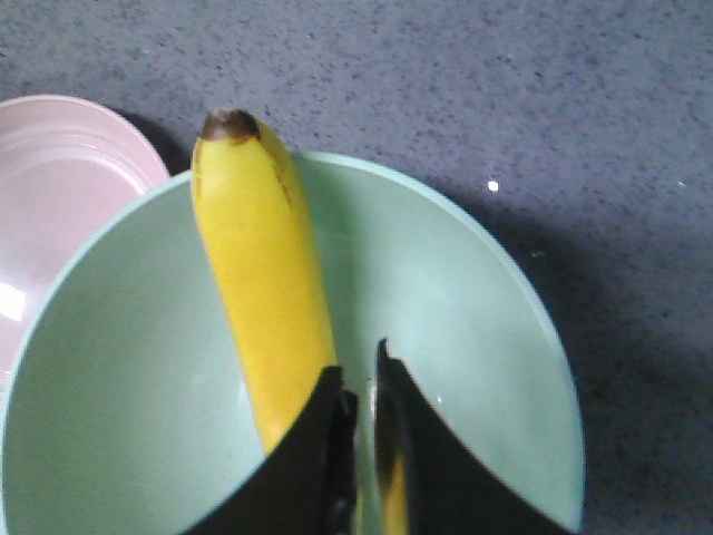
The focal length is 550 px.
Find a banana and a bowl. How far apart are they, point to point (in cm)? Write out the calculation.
Banana: at (251, 211), depth ~ 17.3 cm
Bowl: at (129, 435), depth ~ 23.8 cm
Difference across the image ~ 11.2 cm
Depth difference = 23.8 - 17.3 = 6.5 cm
Total distance = sqrt(difference across the image**2 + depth difference**2) = sqrt(11.2**2 + 6.5**2) = 12.9 cm
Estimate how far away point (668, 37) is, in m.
0.273
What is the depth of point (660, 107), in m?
0.268
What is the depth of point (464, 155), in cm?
28.2
